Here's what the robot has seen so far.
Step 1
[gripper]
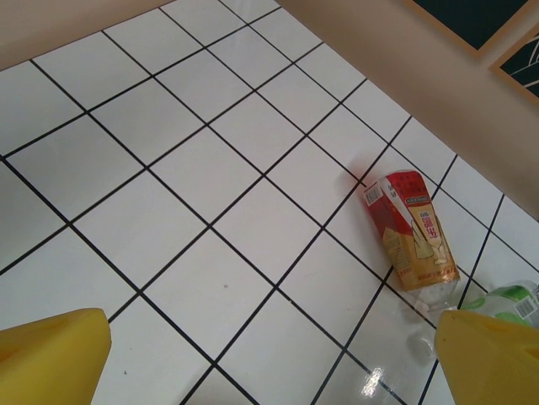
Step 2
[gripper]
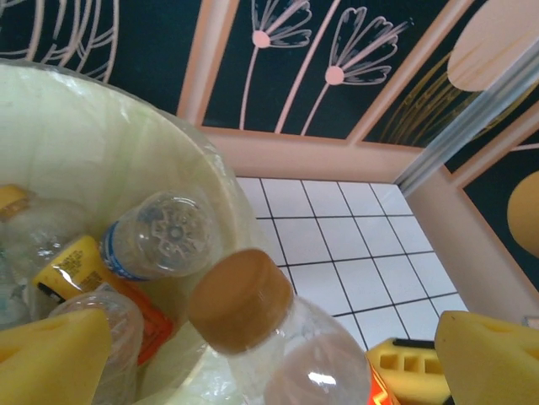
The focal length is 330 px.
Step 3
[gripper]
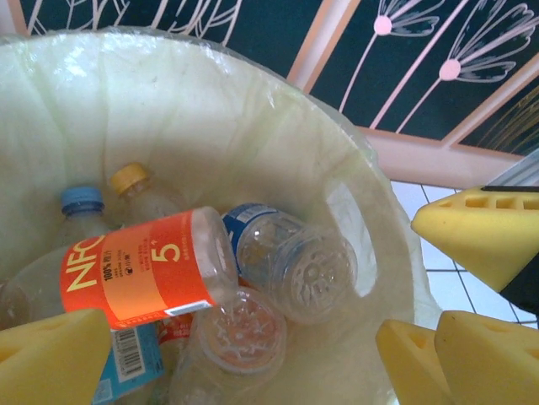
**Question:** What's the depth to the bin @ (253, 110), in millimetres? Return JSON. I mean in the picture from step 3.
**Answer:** {"value_mm": 263}

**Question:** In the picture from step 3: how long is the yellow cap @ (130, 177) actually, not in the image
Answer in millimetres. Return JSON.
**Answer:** {"value_mm": 32}

